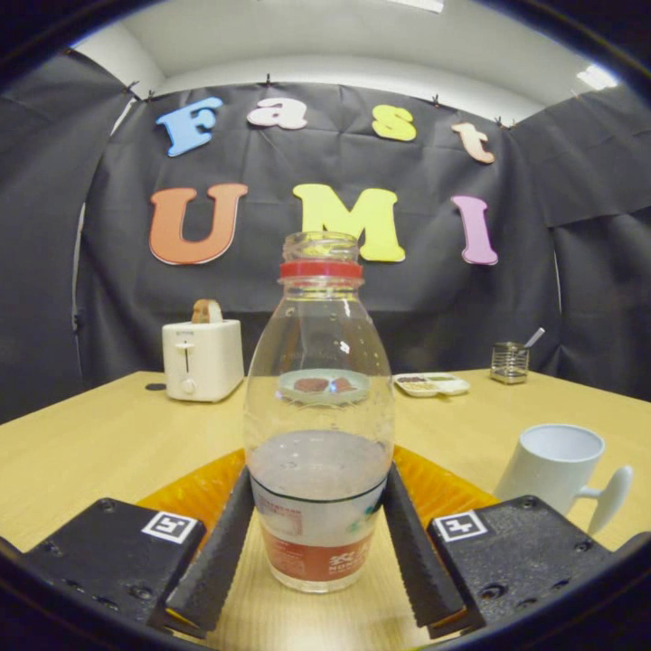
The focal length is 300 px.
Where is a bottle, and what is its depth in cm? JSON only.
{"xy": [318, 391], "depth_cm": 9.5}
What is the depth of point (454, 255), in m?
0.869
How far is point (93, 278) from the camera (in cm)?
74.3
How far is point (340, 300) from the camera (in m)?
0.104
